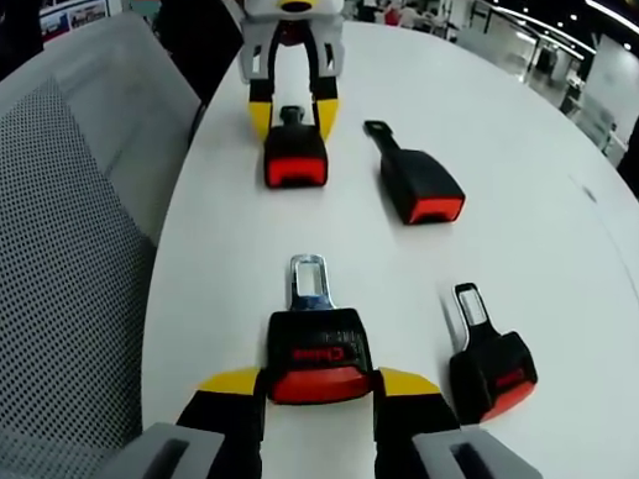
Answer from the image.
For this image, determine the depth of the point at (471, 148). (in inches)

11.2 in

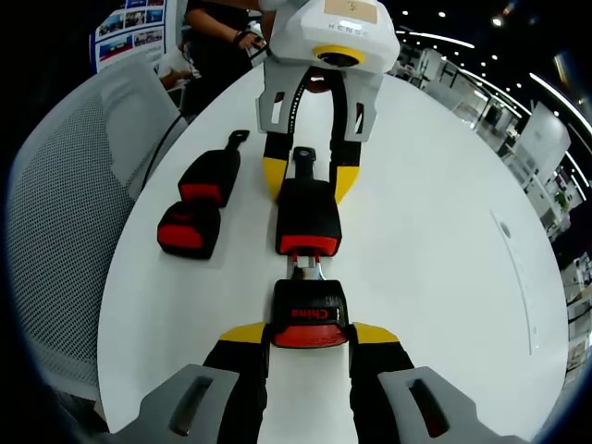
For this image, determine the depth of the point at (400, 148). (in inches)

12.0 in

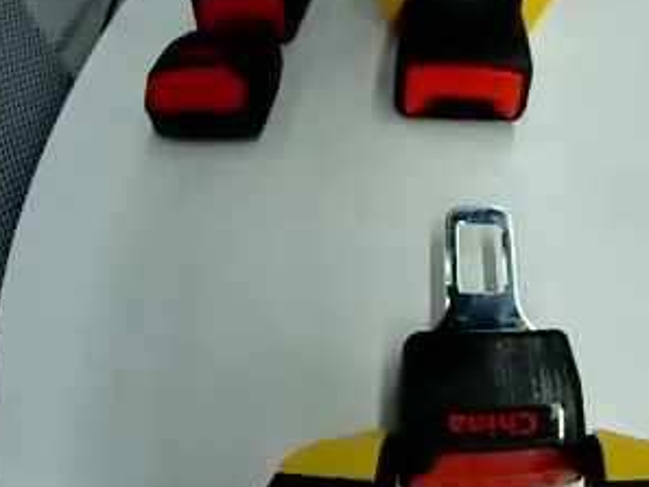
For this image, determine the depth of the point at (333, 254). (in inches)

6.4 in

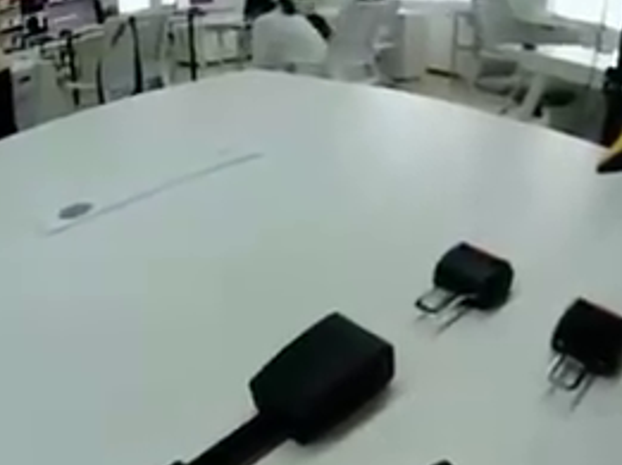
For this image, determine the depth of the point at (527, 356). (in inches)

12.1 in

